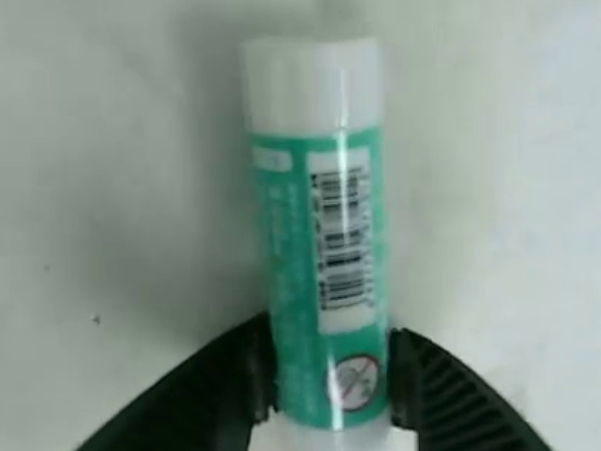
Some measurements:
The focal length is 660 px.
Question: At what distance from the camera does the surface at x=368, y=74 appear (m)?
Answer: Close to 0.105m.

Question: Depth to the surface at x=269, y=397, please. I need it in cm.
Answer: Roughly 12.0cm from the viewpoint.

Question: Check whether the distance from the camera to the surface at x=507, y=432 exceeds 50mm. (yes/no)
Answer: yes

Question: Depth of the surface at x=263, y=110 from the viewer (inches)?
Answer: Maybe 4.2in.

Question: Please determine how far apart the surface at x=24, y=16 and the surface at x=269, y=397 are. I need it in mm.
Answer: About 75mm apart.

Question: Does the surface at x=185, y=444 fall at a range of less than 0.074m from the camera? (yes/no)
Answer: no

